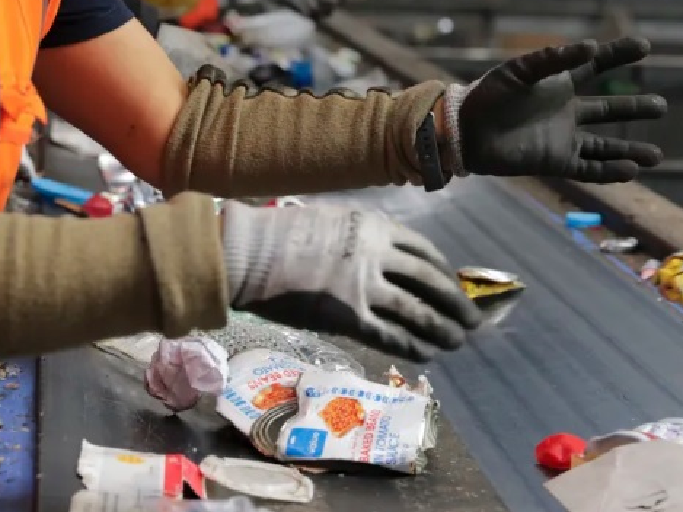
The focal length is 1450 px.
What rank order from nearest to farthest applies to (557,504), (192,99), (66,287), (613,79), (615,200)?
(66,287) → (557,504) → (192,99) → (615,200) → (613,79)

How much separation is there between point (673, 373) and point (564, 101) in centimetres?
38

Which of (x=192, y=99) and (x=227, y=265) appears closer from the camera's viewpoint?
(x=227, y=265)

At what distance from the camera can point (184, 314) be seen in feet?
4.02

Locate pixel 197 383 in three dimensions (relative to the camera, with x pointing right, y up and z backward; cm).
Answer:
(-16, -15, -166)

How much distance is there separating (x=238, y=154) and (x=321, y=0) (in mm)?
2387

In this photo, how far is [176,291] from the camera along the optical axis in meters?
1.21

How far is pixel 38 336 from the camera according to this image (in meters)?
1.24

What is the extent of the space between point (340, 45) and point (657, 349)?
312cm

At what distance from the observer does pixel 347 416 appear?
158 centimetres

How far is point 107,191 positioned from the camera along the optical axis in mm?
2754

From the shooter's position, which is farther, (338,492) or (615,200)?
(615,200)

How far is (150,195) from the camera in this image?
2634 millimetres

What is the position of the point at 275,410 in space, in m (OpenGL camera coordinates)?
(-0.07, -0.17, -1.62)

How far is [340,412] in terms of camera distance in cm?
158

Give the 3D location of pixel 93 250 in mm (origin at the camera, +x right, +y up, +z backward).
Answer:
(-207, 4, -1228)

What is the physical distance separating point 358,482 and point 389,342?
29 cm

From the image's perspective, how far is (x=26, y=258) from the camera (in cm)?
122

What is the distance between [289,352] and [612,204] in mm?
959

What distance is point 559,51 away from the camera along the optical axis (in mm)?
1627

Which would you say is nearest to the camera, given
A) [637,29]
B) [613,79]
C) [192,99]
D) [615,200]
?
[192,99]

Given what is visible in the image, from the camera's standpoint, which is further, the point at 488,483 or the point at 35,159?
the point at 35,159

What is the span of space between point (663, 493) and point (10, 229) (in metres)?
0.67
